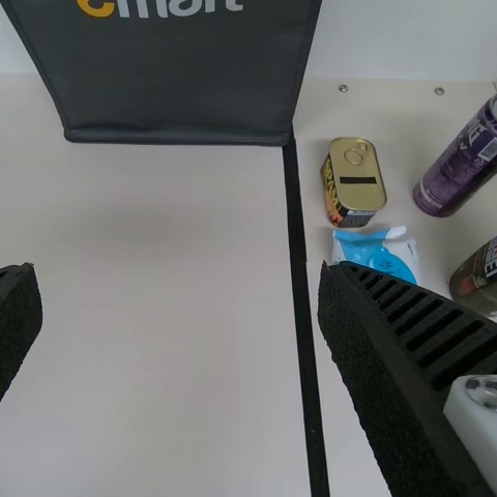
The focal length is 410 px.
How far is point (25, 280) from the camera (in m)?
0.103
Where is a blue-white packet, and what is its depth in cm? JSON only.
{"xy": [388, 251], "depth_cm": 42.2}
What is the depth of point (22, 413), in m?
0.400
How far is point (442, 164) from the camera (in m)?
0.450
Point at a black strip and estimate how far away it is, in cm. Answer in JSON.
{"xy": [292, 180], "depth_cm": 52.1}
